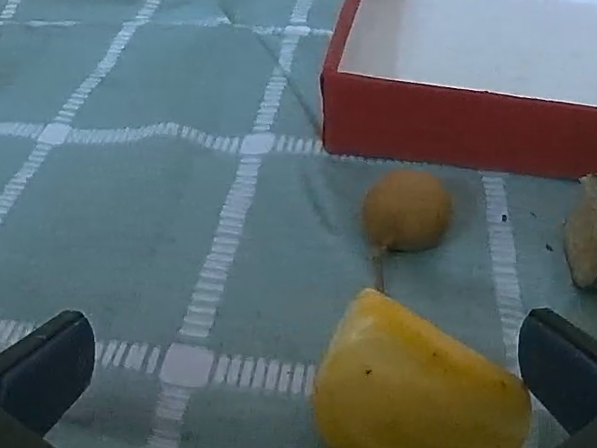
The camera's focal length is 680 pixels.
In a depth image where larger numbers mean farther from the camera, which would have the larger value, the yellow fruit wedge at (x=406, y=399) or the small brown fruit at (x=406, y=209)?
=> The small brown fruit.
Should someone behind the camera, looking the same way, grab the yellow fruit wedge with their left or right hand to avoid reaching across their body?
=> Right.
